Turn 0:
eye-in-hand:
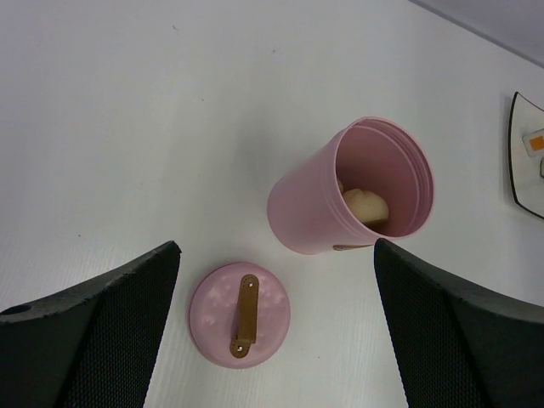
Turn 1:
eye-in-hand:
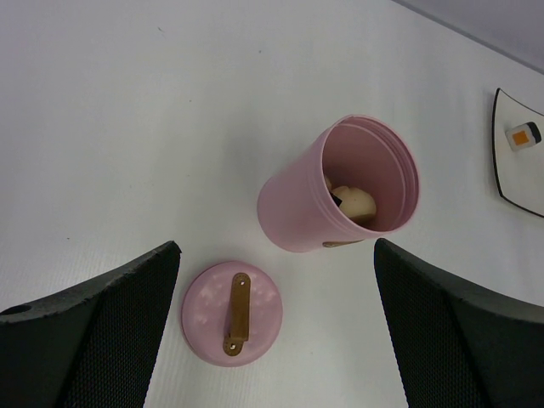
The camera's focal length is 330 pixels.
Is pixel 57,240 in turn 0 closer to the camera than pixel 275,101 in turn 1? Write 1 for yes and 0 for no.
1
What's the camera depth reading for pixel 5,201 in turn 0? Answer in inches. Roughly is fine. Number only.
12
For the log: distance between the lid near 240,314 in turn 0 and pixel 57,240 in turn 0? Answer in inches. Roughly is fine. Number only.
7
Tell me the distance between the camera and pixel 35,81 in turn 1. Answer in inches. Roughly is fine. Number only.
13
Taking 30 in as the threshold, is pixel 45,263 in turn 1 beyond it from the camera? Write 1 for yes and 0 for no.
0
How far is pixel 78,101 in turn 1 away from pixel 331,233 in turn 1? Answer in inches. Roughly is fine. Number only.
12
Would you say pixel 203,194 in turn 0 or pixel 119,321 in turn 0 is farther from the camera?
pixel 203,194 in turn 0
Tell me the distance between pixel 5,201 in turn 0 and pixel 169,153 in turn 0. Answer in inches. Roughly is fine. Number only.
6
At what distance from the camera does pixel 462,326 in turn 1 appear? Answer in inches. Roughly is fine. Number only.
3
